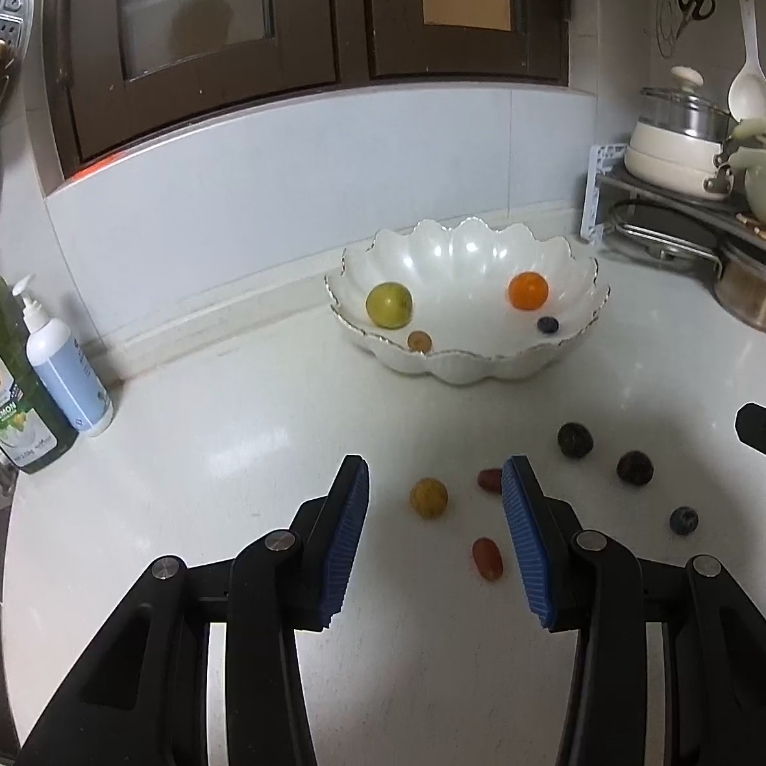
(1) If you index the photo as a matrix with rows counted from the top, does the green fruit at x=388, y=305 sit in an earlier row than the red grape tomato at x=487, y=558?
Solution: Yes
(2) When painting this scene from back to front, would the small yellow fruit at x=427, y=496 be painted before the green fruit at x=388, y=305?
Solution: No
